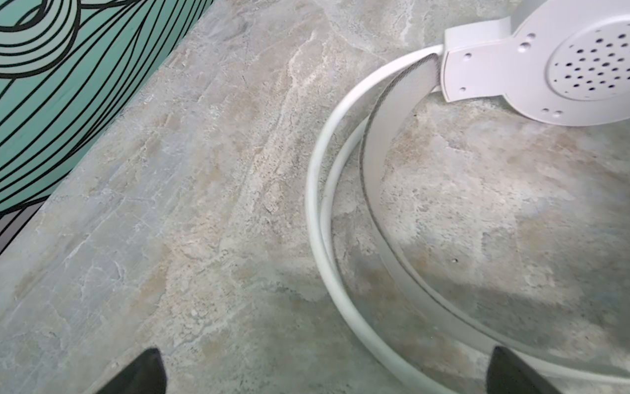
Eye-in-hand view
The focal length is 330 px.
[request] Which is further off, pixel [271, 207] or pixel [341, 289]?
[reply] Pixel [271, 207].
[request] distance camera pixel [543, 259]
Answer in cm.
[reply] Around 17.1cm.
[request] closer one? pixel [209, 358] / pixel [348, 226]
[reply] Pixel [209, 358].
[request] Pixel [410, 171] is how far from pixel [101, 68]? Answer in cm.
[reply] Around 28.3cm.
[request] Work out how far pixel [543, 259] is from pixel [209, 358]. Answer in cm.
[reply] Around 17.3cm.
[request] Estimate how far pixel [348, 226] lies from pixel [271, 207] in the physical scene. Answer in cm.
[reply] Around 4.8cm.
[request] How far is pixel [101, 68] from me, looking through this camera? Answer in cm.
[reply] Around 29.8cm.
[request] How far back from the lens is pixel [410, 171]? Answer in cm.
[reply] Around 20.7cm.
